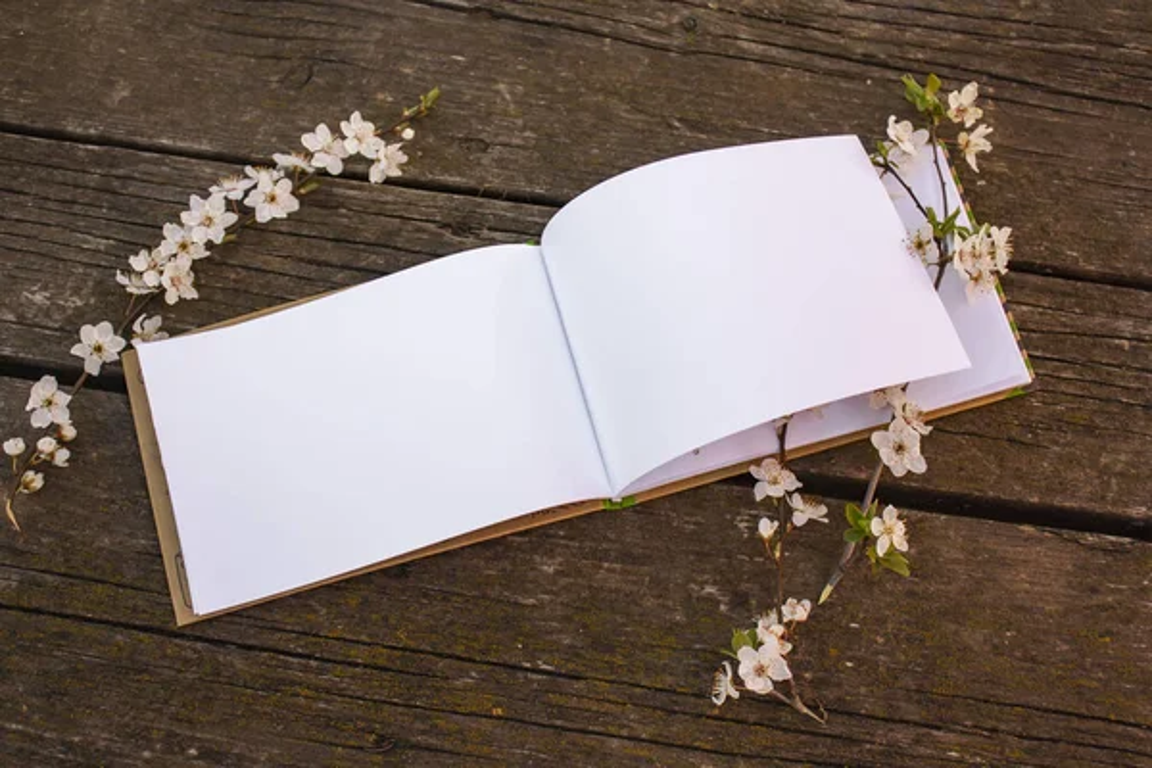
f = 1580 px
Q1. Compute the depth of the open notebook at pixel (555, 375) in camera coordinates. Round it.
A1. 72 cm

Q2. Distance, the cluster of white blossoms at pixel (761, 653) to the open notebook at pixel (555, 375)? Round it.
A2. 16 cm

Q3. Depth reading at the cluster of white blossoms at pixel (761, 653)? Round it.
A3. 70 cm

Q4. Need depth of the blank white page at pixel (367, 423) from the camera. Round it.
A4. 72 cm

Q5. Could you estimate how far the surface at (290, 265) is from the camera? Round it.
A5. 76 cm

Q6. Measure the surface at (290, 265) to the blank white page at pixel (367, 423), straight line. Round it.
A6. 10 cm

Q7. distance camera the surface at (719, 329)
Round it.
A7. 70 cm

